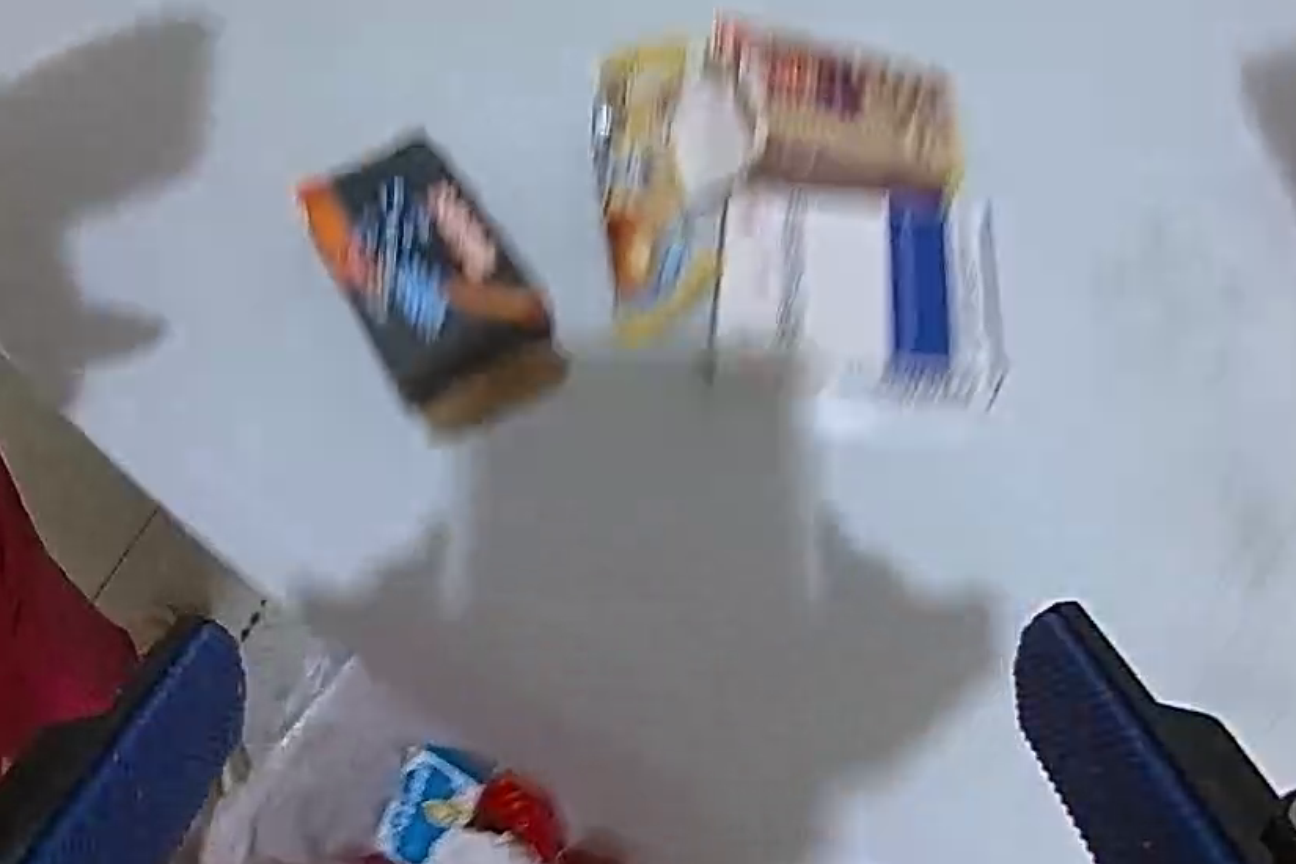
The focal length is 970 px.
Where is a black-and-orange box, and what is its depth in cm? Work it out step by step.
Pixel: (428, 280)
Edge pixels: (358, 326), (504, 242)
Size in the image = sqrt((504 - 358)^2 + (326 - 242)^2) = 168 px
Physical size ≈ 5.0 cm
Distance = focal length * physical size / size in the image = 970 * 5.0 / 168 = 28.9 cm
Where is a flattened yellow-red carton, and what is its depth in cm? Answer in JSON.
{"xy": [778, 150], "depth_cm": 29.4}
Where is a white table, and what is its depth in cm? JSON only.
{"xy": [1189, 539], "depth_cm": 25.0}
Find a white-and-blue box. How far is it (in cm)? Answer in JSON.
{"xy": [875, 288], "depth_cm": 27.7}
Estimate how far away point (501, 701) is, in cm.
24.6
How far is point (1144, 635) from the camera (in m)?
0.24
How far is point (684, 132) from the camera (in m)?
0.32
